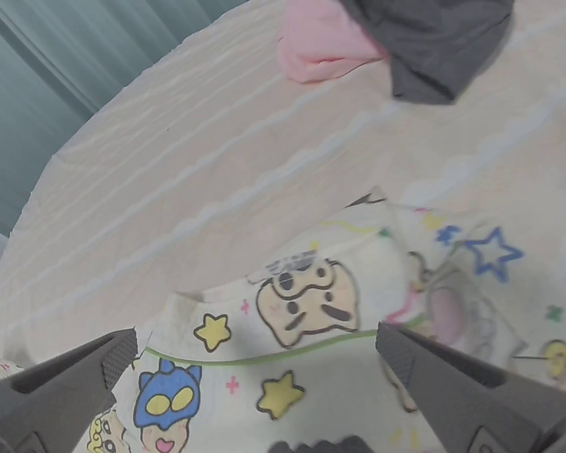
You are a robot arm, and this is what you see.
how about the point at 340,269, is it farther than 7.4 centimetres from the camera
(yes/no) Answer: Yes
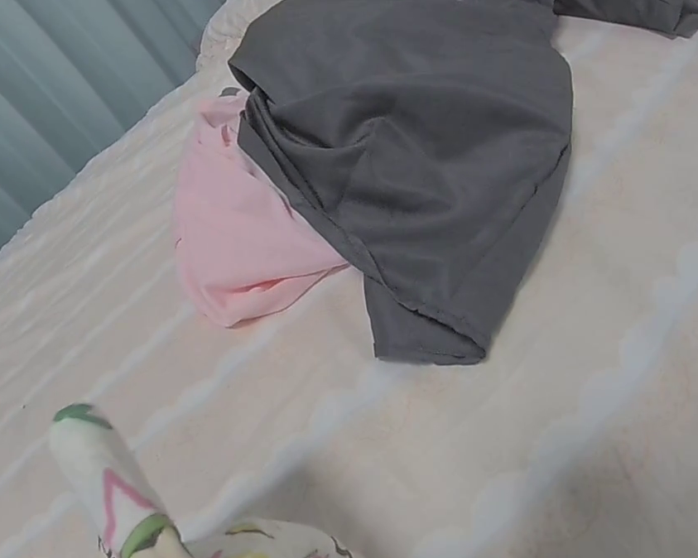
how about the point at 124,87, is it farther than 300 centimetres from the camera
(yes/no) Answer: No
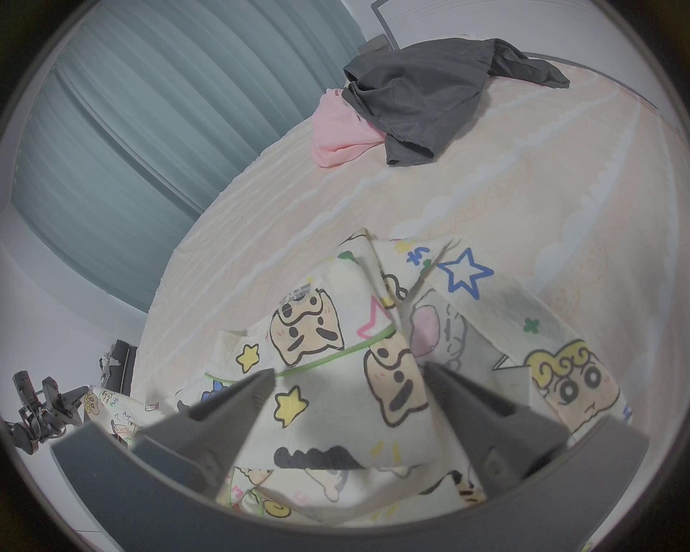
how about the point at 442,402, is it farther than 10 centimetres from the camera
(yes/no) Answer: No
